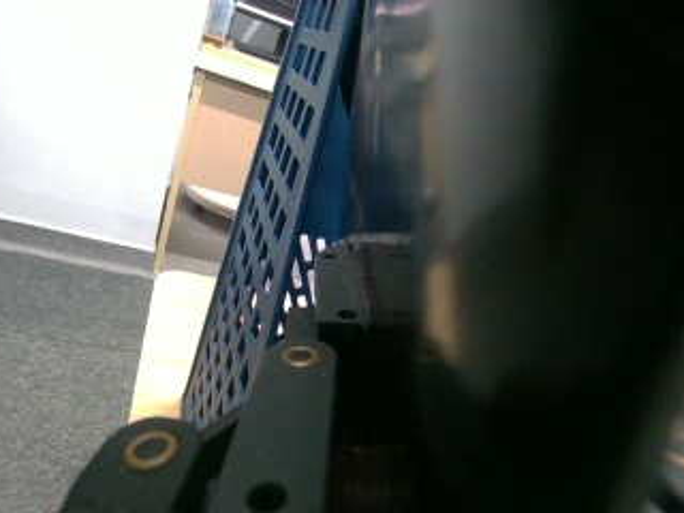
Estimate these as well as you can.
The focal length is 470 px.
Depth reading at point (x=78, y=274)?
=> Roughly 138 cm from the viewpoint.
I wonder if point (x=231, y=285) is further away from the camera than point (x=212, y=452). Write 1 for yes and 0 for no.
=> 1
i need the depth for point (x=195, y=33)
=> About 124 cm from the camera.
How far from point (x=317, y=135) is point (x=78, y=274)?
=> Just about 146 cm.
Judging from the image, how far is point (x=20, y=392) from point (x=231, y=285)?
=> Roughly 99 cm in a straight line.
depth from camera for point (x=317, y=135)
=> Roughly 16 cm.
